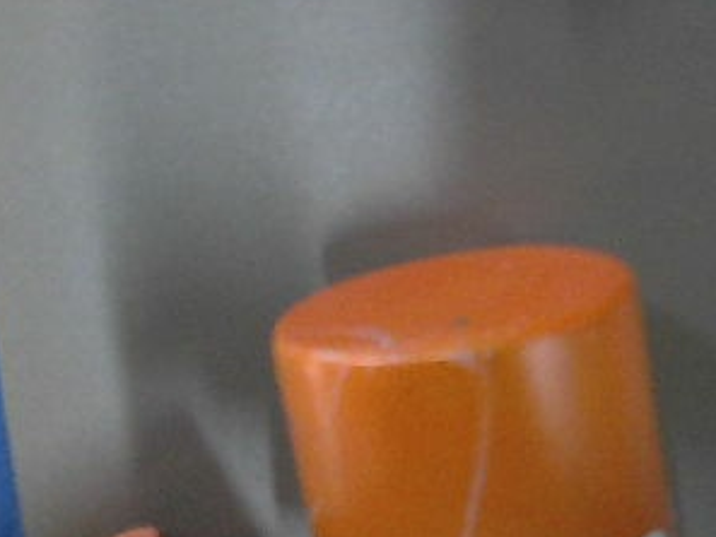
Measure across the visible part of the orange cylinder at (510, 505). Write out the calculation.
True size ≈ 4.3 cm
Endpoints: (315, 536), (665, 482)
Size in pixels = √((665 − 315)² + (536 − 482)²) = 354 px
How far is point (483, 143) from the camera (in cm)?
16.0
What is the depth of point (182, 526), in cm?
17.2
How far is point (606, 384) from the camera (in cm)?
12.1
